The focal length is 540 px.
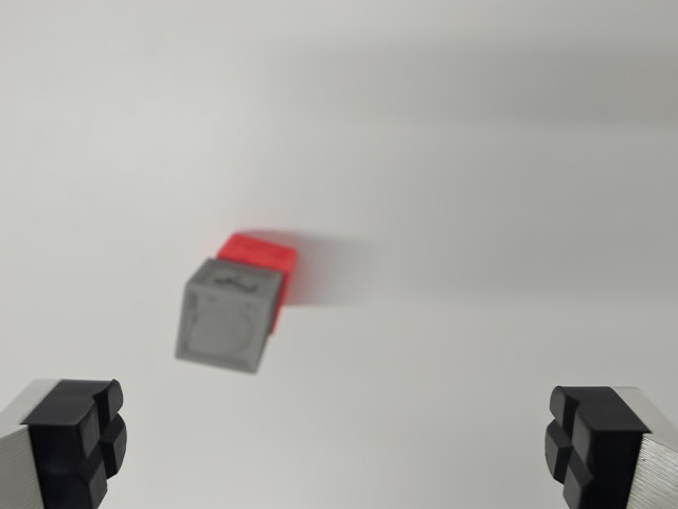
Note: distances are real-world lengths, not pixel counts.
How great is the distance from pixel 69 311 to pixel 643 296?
48.1 cm

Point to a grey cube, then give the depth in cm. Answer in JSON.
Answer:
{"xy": [228, 318], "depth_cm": 34.4}

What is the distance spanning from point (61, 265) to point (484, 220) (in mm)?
348

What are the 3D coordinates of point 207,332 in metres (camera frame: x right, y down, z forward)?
(-0.090, 0.049, 0.346)

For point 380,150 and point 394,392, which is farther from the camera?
point 394,392

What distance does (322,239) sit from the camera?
43.6 cm

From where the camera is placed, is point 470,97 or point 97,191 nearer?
point 470,97

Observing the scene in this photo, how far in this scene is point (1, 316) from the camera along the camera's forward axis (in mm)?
462

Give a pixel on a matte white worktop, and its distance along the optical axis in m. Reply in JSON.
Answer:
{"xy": [477, 159], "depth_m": 0.413}

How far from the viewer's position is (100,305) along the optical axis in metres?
0.458

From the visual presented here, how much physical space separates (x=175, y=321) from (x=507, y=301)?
0.927ft

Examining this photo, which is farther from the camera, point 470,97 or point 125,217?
point 125,217

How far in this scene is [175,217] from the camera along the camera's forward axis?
43.3 cm

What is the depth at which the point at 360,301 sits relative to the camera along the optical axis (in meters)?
0.452

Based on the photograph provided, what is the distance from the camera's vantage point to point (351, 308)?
1.491 ft

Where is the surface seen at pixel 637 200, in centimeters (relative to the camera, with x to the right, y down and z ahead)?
(22.5, -4.3, 42.0)

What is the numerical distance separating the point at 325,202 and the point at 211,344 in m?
0.145

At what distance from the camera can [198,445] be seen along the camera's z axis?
50.0cm

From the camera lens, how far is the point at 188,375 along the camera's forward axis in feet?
1.567

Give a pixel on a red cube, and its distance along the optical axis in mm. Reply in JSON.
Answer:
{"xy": [260, 252], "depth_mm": 415}
